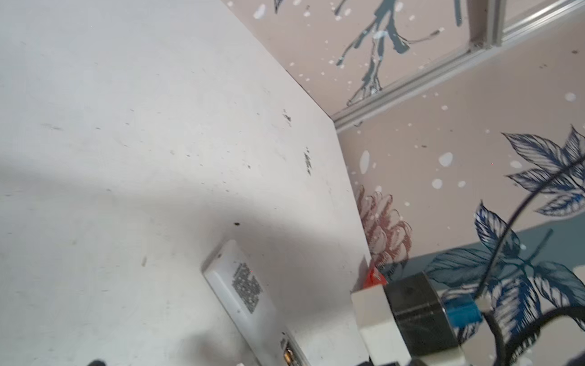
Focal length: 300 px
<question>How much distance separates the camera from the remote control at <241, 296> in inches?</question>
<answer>10.6</answer>
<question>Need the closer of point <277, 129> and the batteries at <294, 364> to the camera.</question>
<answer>batteries at <294, 364></answer>
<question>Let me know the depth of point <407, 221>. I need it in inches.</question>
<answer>32.9</answer>
